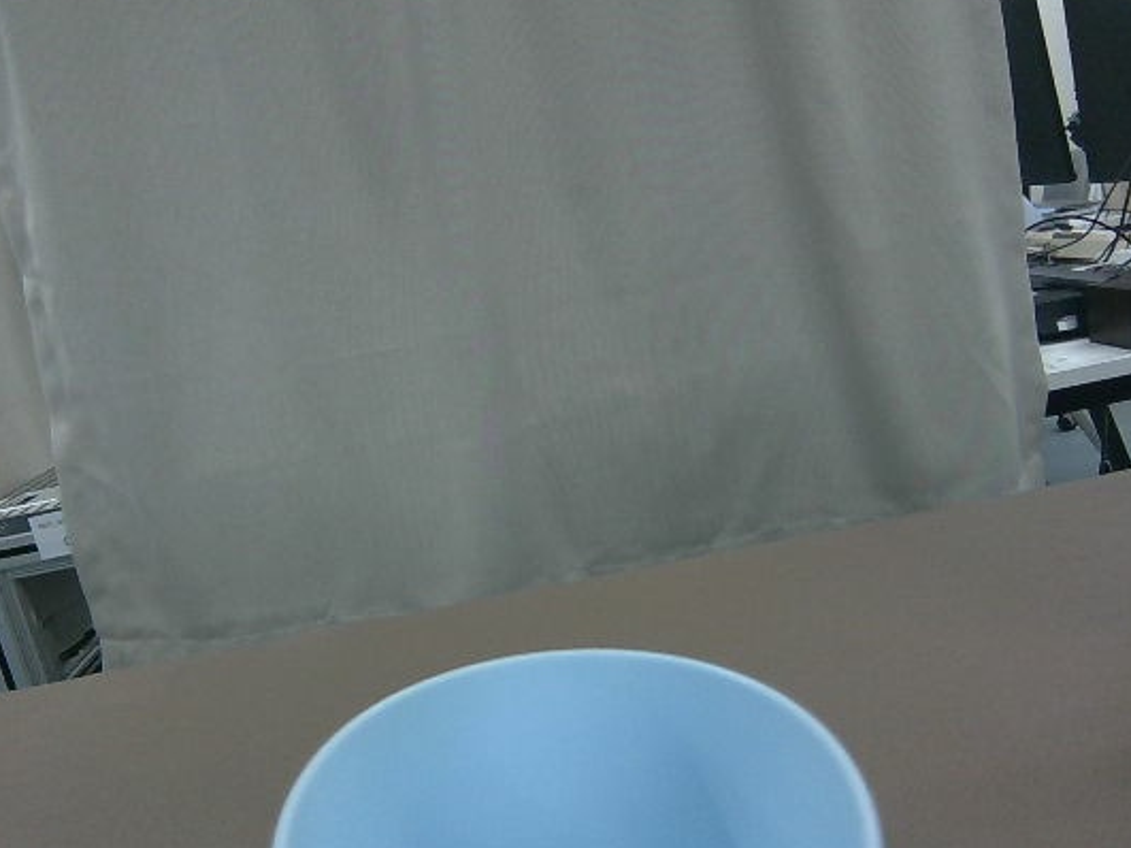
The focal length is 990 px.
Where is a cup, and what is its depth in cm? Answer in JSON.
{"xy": [720, 840], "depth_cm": 17.5}
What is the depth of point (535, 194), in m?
1.016
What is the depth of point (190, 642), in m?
1.098
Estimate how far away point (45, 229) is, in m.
1.012
